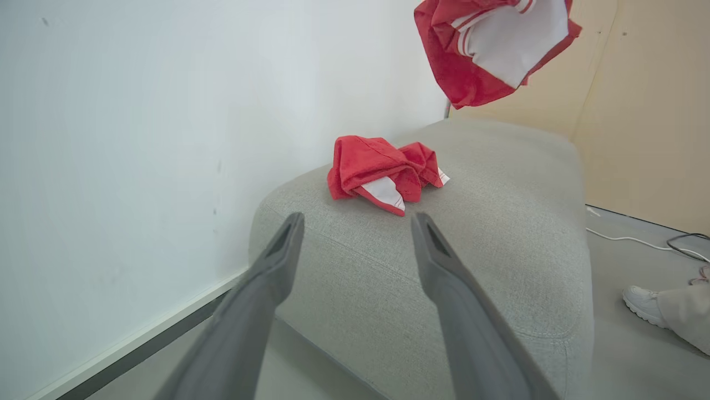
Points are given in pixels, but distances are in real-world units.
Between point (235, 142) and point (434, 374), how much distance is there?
543 millimetres

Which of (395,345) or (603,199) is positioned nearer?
(395,345)

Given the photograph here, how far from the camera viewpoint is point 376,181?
1.354ft

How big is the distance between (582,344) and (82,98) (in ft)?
2.327

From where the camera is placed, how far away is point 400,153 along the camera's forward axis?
1.447 feet

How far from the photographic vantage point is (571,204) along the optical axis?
1.600ft

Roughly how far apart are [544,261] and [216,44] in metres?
0.628

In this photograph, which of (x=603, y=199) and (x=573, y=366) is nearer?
(x=573, y=366)

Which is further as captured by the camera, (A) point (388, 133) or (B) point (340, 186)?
(A) point (388, 133)

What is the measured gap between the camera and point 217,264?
2.012 feet

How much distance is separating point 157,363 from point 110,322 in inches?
4.95

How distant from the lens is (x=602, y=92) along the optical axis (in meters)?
1.060

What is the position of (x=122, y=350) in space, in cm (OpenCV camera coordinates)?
(-44.8, 26.6, 48.0)

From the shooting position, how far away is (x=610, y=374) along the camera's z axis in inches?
22.27

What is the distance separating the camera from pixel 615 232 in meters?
1.125

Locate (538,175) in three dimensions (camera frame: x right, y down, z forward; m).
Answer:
(0.388, -0.076, 0.564)

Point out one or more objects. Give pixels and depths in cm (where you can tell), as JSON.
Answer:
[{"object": "seat", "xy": [499, 239], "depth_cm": 38.0}, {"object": "tan panel", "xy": [649, 111], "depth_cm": 100.7}, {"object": "cable", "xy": [643, 242]}]

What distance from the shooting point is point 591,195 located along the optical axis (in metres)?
1.226
